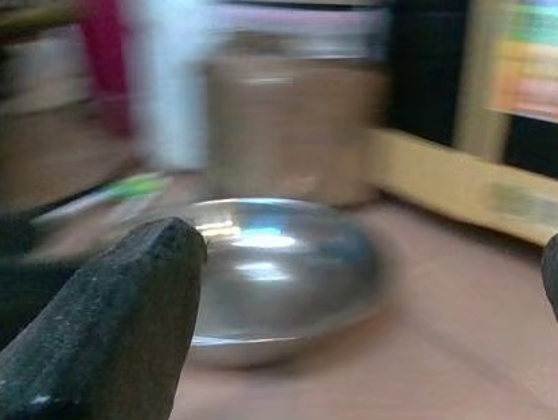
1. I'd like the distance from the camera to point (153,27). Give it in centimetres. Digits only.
45.3
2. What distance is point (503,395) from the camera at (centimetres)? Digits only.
22.3
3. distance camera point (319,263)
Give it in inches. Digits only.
12.4
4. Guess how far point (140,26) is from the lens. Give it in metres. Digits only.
0.469
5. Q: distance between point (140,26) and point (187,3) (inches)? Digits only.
2.4
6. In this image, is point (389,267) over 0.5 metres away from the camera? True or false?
false
